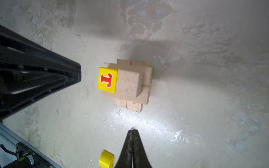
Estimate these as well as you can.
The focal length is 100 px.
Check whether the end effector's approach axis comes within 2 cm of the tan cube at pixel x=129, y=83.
No.
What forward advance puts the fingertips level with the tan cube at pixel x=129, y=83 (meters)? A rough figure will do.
Around 0.04 m.
